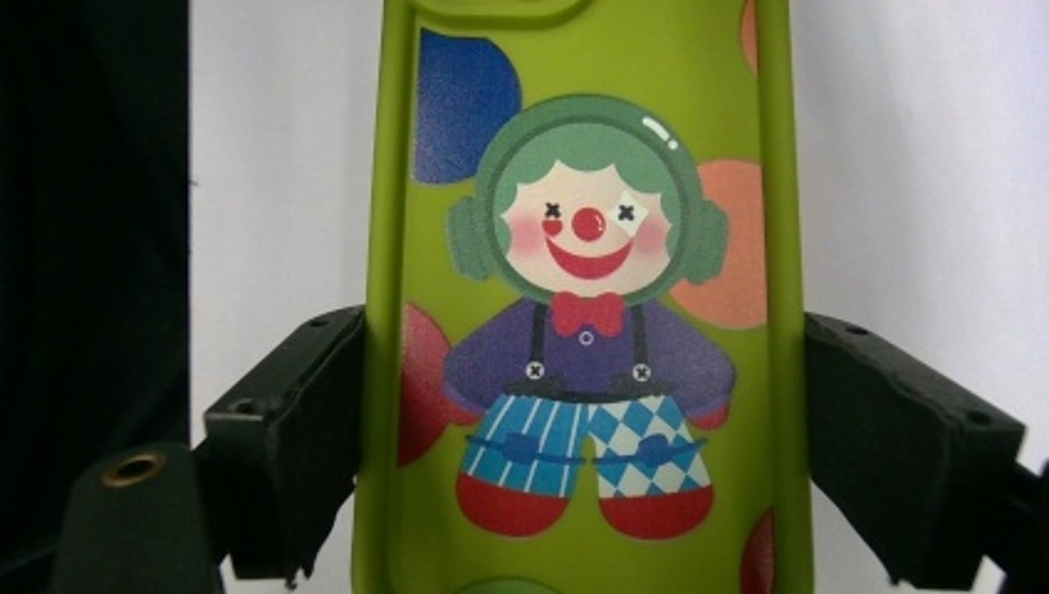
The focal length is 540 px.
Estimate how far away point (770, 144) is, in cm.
8.3
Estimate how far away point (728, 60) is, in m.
0.086
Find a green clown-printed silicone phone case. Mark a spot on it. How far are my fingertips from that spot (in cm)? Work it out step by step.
Where the fingertips would meet: at (566, 328), depth: about 11.2 cm
Green clown-printed silicone phone case: at (585, 439), depth: about 7.7 cm
Ahead = object depth - fingertip depth = 7.7 - 11.2 = -3.5 cm
Right of the fingertips: about 0.0 cm
Down from the fingertips: about 1.4 cm
Total distance = sqrt(ahead^2 + right^2 + down^2) = sqrt((-3.5)^2 + 0.0^2 + 1.4^2) = 3.8 cm
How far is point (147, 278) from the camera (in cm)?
21.2
